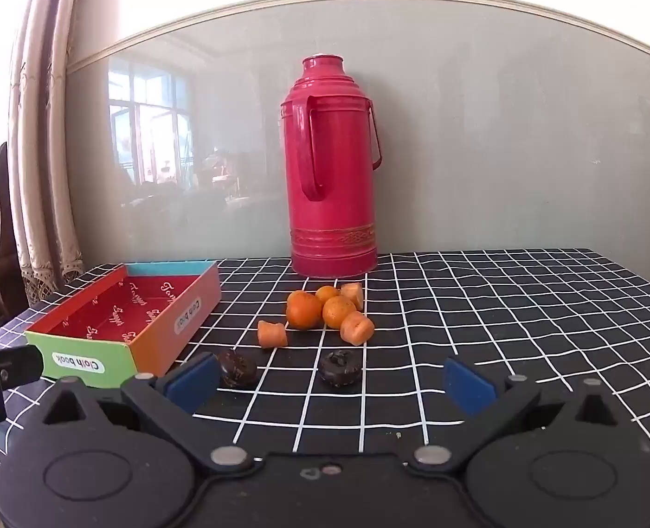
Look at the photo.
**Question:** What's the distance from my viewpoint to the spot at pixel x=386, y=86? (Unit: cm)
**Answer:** Its depth is about 57.5 centimeters.

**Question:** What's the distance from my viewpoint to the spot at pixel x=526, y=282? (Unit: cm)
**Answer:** Its depth is about 45.1 centimeters.

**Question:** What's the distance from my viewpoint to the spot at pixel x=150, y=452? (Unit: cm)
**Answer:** Its depth is about 5.2 centimeters.

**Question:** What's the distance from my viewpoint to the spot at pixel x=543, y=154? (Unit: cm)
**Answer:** Its depth is about 57.0 centimeters.

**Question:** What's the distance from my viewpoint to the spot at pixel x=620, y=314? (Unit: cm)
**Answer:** Its depth is about 32.0 centimeters.

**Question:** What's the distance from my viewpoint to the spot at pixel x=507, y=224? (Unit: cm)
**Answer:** Its depth is about 61.7 centimeters.

